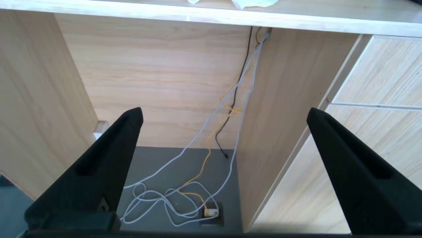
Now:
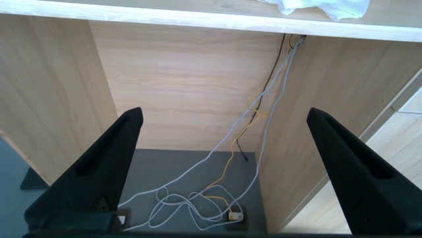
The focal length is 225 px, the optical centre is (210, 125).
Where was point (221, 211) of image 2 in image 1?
[196, 208]
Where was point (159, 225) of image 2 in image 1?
[134, 221]
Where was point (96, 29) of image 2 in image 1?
[64, 23]
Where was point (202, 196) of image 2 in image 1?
[179, 193]
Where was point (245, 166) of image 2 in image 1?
[225, 163]
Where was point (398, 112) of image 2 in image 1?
[331, 103]
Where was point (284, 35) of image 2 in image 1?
[251, 30]
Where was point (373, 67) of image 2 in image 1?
[315, 60]
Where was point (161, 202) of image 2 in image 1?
[137, 198]
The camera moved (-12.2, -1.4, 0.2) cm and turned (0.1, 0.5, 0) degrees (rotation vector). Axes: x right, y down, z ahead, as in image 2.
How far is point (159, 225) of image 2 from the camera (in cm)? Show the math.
Same point in image 1: (134, 221)
Lens distortion: small
With the camera's turn undone = (134, 221) rotated by (-0.1, -0.5, 0) degrees = (132, 222)
Shift in x = 132 - 159 = -27 px
Pixels from centre = 132 - 210 = -78 px
Depth = (focal length × move right - pixels from centre × move ahead) / shift = (225 × (-12.2) - (-78) × 0.2) / (-27) = (-2745 - (-15.6)) / (-27) = -2729.4 / (-27) = 101.1 cm
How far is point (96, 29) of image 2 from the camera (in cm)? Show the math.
Same point in image 1: (64, 23)
Lens distortion: small
With the camera's turn undone = (64, 23) rotated by (-0.1, -0.5, 0) degrees = (61, 23)
Shift in x = 61 - 96 = -35 px
Pixels from centre = 61 - 210 = -149 px
Depth = (focal length × move right - pixels from centre × move ahead) / shift = (225 × (-12.2) - (-149) × 0.2) / (-35) = (-2745 - (-29.8)) / (-35) = -2715.2 / (-35) = 77.6 cm
